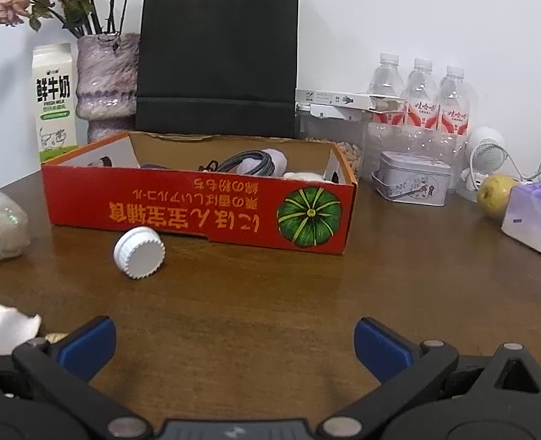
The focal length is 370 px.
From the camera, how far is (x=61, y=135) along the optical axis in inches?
21.09

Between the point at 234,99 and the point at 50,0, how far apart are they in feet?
1.362

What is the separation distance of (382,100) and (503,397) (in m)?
0.477

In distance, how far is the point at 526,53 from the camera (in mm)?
531

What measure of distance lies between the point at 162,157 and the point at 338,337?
0.425m

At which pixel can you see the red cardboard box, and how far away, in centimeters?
[201,210], 34.0 centimeters

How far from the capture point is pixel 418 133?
1.881 feet

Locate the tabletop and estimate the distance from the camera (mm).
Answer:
[285,297], 277 mm

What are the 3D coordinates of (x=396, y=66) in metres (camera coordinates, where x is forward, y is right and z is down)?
(0.555, 0.216, -0.258)

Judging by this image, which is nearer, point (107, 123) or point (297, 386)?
point (297, 386)

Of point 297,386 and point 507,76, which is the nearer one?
point 297,386

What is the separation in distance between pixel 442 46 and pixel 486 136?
179 mm

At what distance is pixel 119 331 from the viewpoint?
8.60 inches

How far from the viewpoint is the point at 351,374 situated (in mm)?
202

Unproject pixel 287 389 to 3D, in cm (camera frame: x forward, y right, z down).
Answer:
(18.9, 1.1, 9.4)

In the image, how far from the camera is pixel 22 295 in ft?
0.778

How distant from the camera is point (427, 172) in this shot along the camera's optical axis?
509mm

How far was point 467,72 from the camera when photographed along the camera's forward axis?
1.862 ft
